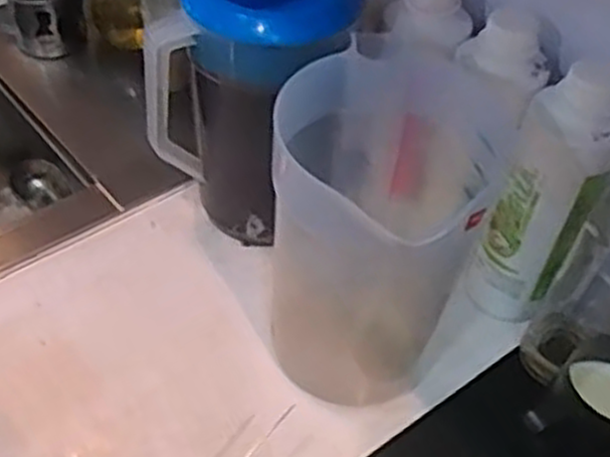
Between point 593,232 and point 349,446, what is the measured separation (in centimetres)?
26.4

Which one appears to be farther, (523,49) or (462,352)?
(462,352)

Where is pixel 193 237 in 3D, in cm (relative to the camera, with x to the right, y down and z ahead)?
(-11.7, 1.0, 82.8)

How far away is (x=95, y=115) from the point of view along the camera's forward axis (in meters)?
0.99

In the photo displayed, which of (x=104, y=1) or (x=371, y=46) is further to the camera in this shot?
(x=104, y=1)

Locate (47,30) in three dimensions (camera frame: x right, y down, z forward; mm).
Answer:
(-321, -247, 972)

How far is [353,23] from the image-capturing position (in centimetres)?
67.0

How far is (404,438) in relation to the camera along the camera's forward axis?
677 millimetres

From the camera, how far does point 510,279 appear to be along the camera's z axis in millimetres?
738

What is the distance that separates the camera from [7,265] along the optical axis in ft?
2.56

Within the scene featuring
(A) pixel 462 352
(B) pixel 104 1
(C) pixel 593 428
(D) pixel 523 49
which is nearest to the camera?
(C) pixel 593 428

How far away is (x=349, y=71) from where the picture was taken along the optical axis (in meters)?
0.62

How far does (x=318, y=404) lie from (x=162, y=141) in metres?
0.28

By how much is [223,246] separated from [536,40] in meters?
0.36

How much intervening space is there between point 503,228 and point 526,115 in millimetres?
103

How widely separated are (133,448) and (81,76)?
1.743 feet

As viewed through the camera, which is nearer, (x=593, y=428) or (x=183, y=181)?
(x=593, y=428)

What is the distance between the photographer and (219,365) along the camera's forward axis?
726 millimetres

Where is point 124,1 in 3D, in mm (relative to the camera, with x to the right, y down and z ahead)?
(-232, -293, 1014)

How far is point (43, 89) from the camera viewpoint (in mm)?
1007

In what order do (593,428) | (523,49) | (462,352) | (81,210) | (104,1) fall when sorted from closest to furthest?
(593,428) → (523,49) → (462,352) → (81,210) → (104,1)

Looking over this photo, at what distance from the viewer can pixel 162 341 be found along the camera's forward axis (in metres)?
0.75

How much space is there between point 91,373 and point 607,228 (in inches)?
18.20
